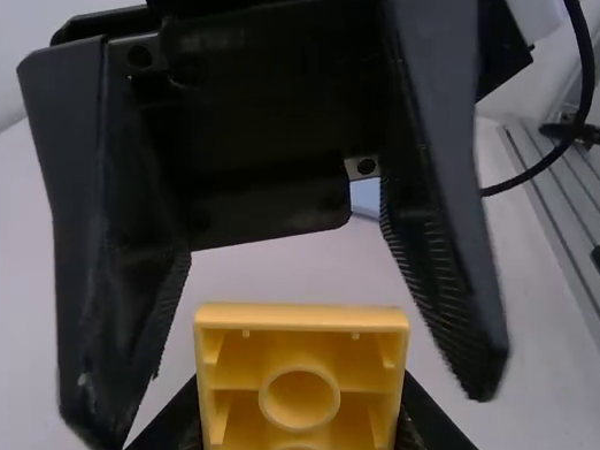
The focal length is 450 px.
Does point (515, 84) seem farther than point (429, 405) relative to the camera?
Yes

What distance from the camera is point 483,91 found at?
0.210 meters

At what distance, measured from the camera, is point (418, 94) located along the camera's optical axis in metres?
0.084

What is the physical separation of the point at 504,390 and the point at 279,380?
358 millimetres

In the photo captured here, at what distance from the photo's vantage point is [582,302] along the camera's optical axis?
1.580 ft

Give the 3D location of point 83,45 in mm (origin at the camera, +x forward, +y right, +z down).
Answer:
(96, -47, -39)

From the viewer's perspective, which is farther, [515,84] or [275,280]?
[515,84]

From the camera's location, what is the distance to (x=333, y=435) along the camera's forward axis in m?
0.080

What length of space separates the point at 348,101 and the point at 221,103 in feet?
0.110

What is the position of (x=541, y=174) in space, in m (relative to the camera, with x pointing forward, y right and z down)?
(0.698, 0.377, -0.079)

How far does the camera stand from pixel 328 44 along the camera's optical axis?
108 mm

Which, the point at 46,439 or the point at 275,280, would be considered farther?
the point at 275,280

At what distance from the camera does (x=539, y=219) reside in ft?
2.016

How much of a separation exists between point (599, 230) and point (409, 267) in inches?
24.06

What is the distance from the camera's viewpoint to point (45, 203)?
428 mm

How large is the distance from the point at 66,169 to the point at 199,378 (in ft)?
0.145

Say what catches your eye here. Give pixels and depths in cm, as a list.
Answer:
- yellow block (302, 341): 7.6 cm

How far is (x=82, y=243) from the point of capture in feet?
0.234
